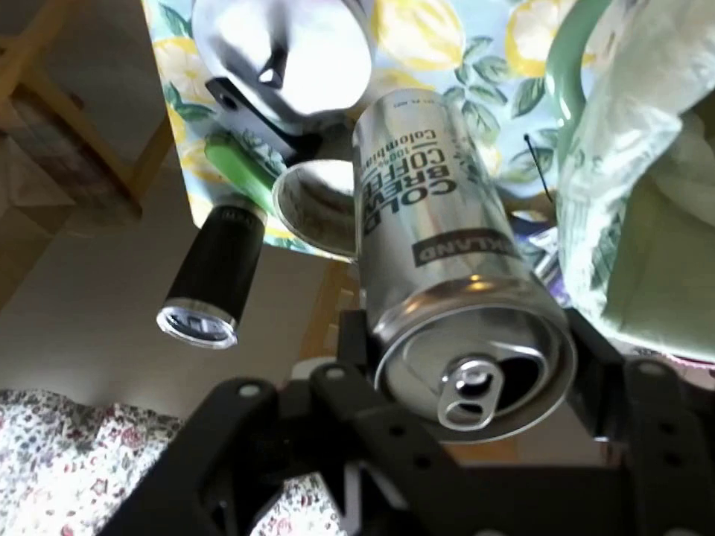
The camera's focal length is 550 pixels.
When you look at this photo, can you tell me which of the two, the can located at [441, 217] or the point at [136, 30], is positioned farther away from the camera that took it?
The point at [136, 30].
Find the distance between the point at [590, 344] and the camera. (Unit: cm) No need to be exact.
14 cm.
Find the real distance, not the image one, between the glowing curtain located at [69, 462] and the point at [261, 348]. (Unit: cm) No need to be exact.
52 cm.
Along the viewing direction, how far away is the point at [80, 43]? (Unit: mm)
1517 mm.
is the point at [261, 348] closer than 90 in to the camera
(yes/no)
Yes.
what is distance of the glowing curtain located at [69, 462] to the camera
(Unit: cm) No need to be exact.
129 cm.
